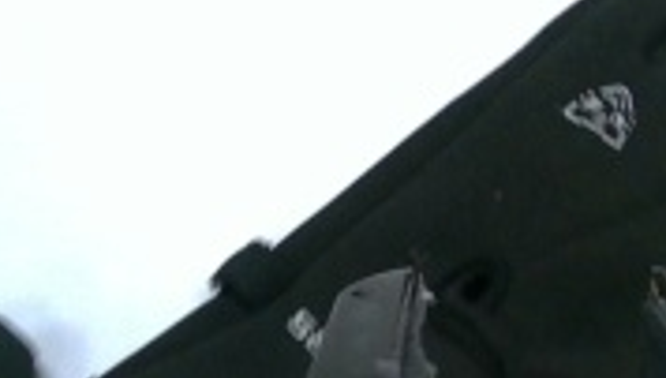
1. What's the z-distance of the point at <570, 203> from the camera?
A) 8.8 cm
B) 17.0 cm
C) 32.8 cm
B)
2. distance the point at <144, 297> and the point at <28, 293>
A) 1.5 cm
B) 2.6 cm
B)
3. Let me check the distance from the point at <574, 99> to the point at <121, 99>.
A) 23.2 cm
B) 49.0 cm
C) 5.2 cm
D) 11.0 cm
D)
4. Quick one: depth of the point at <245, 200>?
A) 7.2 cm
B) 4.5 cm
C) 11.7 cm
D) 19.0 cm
D)
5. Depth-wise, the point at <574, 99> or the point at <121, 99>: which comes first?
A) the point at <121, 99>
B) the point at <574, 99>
B)
